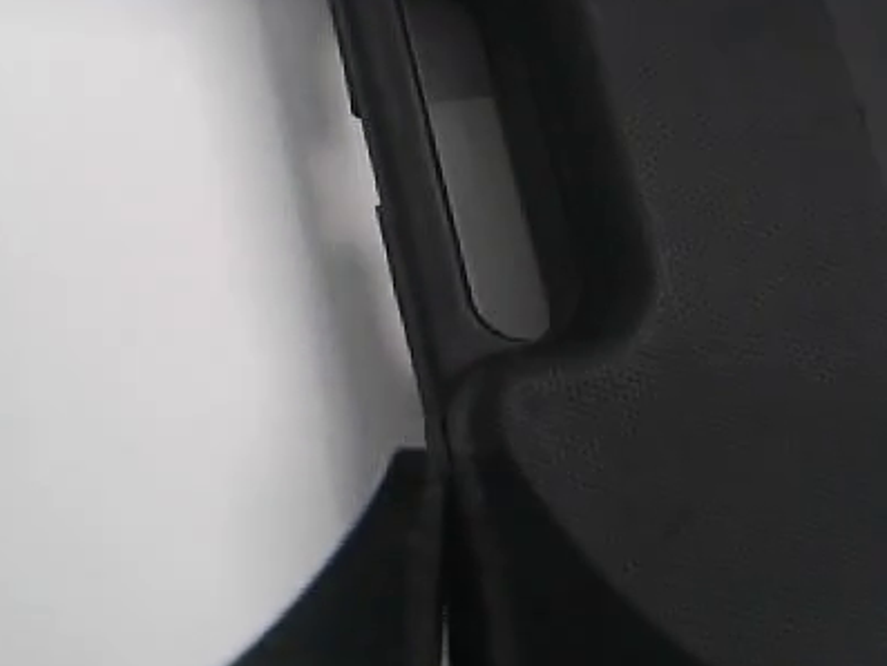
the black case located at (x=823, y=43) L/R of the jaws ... right
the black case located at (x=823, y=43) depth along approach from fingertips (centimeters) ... 14.6
